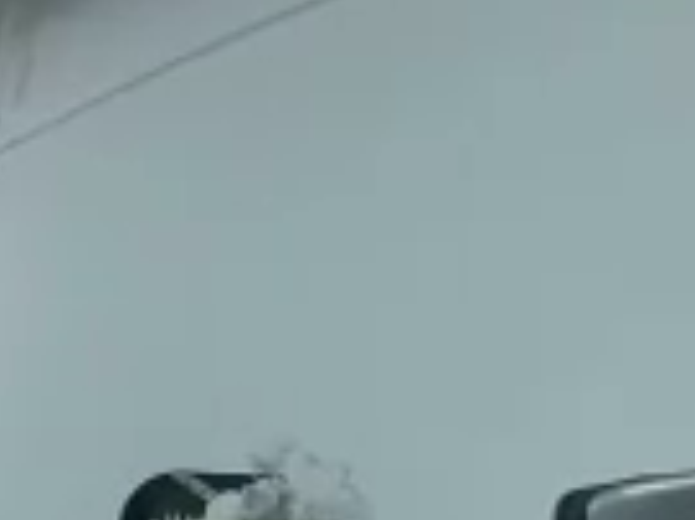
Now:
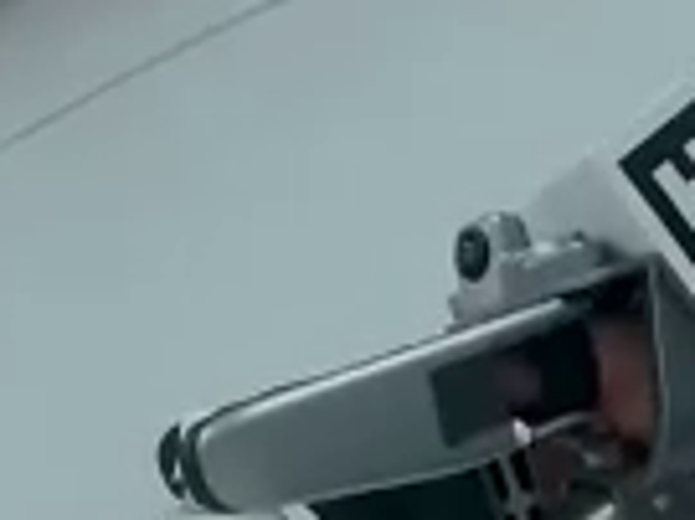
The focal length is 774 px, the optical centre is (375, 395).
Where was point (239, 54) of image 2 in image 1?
[374, 12]
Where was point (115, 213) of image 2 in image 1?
[238, 156]
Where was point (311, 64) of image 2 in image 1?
[443, 29]
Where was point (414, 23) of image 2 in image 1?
out of view
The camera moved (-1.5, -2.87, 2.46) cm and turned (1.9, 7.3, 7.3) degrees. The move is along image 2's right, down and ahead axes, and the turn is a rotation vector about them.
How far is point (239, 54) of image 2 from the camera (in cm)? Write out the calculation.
Same point in image 1: (374, 12)
Lens distortion: too large to triangulate
Depth by eye ≈ 146.0 cm
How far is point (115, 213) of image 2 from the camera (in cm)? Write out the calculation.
Same point in image 1: (238, 156)
Lens distortion: too large to triangulate
Depth by eye ≈ 156.6 cm
